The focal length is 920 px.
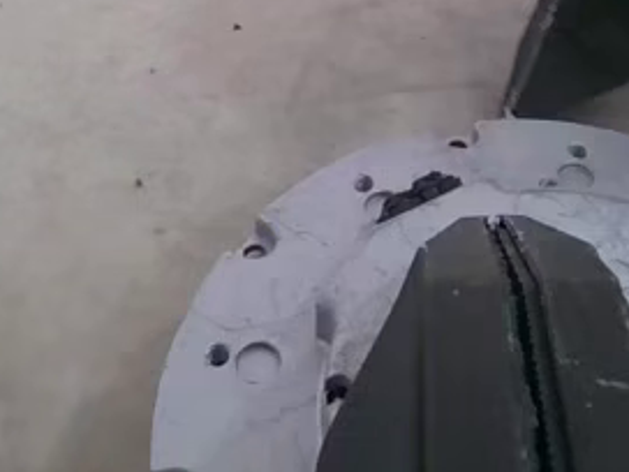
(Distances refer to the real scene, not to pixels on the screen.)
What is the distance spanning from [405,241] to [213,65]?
0.280ft

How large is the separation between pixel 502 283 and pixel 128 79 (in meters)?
0.123

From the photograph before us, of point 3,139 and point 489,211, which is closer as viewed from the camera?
point 489,211

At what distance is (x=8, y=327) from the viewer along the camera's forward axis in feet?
0.483

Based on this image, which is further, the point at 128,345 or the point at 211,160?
the point at 211,160

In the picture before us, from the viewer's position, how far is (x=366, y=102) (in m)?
0.184

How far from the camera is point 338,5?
20.5 cm

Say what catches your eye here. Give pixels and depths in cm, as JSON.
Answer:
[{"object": "grey lid", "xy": [276, 332], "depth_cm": 11.5}]

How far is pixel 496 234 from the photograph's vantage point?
0.099m

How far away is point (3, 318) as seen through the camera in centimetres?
14.8

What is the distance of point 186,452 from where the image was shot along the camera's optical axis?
10.5 centimetres

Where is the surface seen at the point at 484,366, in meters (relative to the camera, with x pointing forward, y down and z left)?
(0.067, 0.010, -0.013)

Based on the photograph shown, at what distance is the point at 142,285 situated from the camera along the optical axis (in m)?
0.153

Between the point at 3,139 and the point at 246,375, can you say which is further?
the point at 3,139

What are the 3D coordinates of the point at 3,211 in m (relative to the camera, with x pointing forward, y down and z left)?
(0.162, -0.005, 0.053)

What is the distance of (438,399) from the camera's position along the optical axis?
0.065 meters

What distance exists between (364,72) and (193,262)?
0.198ft
